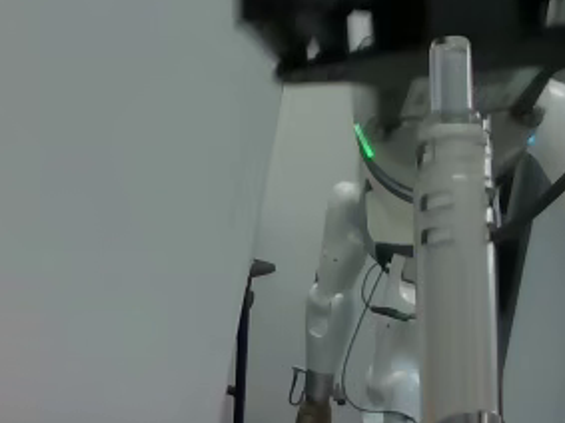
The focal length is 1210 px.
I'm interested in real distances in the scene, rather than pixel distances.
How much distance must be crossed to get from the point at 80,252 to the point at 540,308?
1374mm

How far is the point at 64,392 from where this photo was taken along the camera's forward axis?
79.6cm

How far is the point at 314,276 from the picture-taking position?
2.736 meters

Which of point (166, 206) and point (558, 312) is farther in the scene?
point (558, 312)

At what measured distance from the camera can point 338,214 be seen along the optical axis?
2381mm

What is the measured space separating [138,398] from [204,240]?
112 millimetres

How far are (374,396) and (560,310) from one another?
362 mm

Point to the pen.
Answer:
[460,314]

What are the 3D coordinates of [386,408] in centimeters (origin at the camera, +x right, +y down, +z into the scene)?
(15.1, 29.1, 187.0)

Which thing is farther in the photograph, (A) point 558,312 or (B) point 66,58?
(A) point 558,312

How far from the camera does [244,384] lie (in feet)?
8.707

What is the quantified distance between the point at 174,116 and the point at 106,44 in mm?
63

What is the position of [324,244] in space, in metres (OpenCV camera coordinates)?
(0.082, 0.064, 2.428)

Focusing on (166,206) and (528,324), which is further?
(528,324)

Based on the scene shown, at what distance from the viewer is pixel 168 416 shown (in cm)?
80.5

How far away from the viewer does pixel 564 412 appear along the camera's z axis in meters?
2.065

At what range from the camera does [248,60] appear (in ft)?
2.533

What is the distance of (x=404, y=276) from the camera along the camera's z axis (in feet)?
6.023
